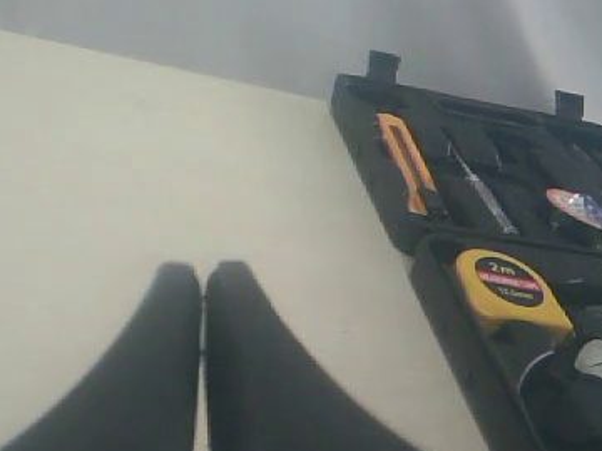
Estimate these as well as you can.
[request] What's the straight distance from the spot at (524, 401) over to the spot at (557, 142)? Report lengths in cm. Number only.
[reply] 31
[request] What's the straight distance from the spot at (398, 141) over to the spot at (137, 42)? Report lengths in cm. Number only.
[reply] 25
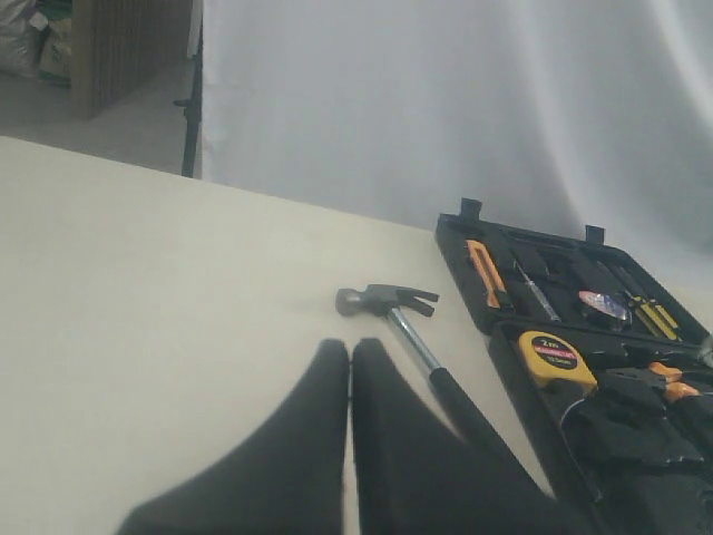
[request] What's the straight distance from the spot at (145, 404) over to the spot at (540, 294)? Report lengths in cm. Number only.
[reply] 35
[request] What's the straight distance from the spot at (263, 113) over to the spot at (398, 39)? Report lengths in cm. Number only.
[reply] 18
